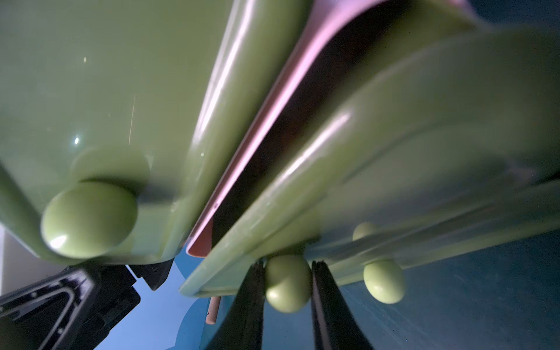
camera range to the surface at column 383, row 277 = 0.112 metres.
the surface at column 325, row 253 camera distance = 0.099 metres.
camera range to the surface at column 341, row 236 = 0.086 metres.
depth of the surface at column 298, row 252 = 0.092 metres.
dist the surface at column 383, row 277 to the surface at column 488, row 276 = 0.063 metres.
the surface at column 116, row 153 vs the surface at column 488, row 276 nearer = The surface at column 116, row 153.
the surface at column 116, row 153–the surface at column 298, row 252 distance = 0.078 metres.
